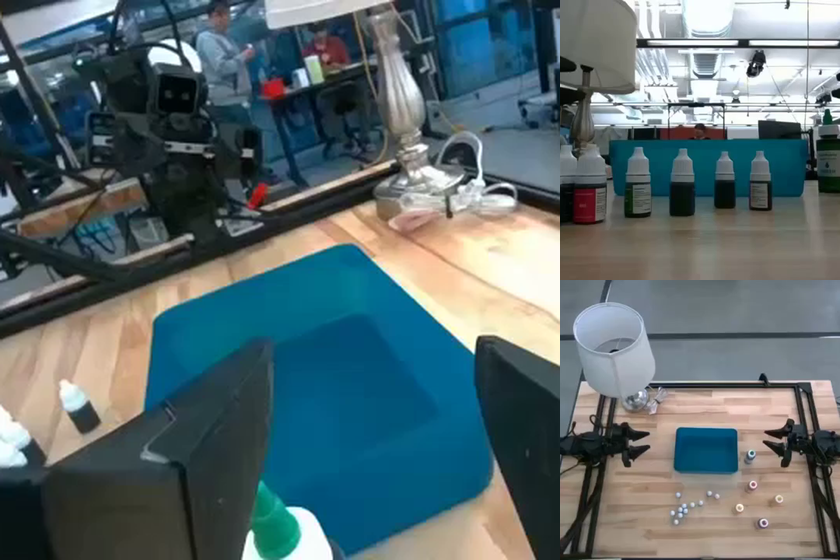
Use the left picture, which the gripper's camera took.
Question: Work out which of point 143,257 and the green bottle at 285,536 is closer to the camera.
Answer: Of point 143,257 and the green bottle at 285,536, the one in front from the camera's view is the green bottle at 285,536.

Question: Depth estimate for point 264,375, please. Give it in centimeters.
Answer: From the lens, point 264,375 is about 9.3 cm away.

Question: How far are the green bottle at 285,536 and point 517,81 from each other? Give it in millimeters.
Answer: The straight-line distance between the green bottle at 285,536 and point 517,81 is 5213 mm.

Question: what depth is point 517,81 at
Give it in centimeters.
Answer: Point 517,81 lies at roughly 447.1 cm from the camera.

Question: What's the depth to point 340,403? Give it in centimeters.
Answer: Point 340,403 is at a depth of 36.0 cm.

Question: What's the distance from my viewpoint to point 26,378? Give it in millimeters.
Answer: Point 26,378 lies at roughly 584 mm from the camera.

